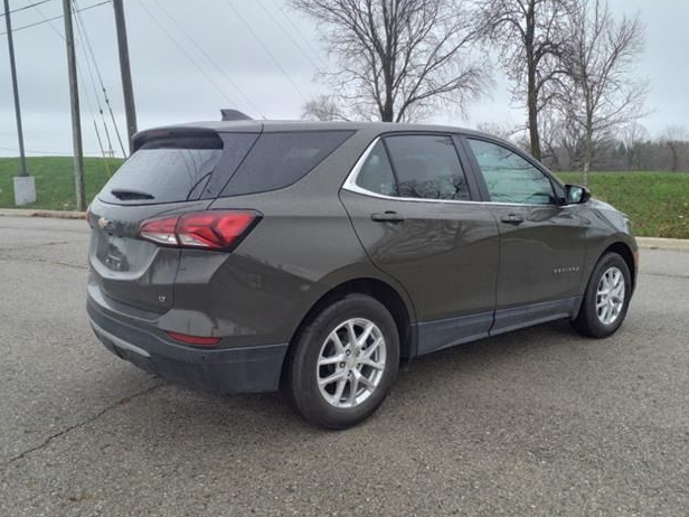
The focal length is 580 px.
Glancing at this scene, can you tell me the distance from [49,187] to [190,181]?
2674 centimetres

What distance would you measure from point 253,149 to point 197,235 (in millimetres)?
578

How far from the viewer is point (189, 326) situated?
2.77 metres

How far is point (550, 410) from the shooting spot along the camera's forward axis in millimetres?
3425

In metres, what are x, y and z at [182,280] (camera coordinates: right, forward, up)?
(-0.76, 2.75, -0.10)

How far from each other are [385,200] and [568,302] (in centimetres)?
203

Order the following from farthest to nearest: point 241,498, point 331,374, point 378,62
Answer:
point 378,62 → point 331,374 → point 241,498

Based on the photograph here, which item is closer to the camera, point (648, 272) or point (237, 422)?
point (237, 422)

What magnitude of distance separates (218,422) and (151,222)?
4.03ft

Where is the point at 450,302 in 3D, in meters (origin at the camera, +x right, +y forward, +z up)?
(0.65, 3.60, -0.27)

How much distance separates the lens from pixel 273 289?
9.30 feet

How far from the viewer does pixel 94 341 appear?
4840 mm

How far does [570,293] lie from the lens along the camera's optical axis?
176 inches

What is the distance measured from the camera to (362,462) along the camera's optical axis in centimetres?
287

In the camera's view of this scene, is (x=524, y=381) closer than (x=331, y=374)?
No

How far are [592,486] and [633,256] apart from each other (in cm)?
299

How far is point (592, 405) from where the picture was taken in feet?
11.4

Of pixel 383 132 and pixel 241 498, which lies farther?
pixel 383 132

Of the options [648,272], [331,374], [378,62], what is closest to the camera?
[331,374]

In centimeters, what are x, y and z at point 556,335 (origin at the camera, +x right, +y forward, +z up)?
(179, 492, -65)

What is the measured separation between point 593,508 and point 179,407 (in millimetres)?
2321

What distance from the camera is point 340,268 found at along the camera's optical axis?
3012 mm

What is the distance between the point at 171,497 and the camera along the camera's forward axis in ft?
8.53
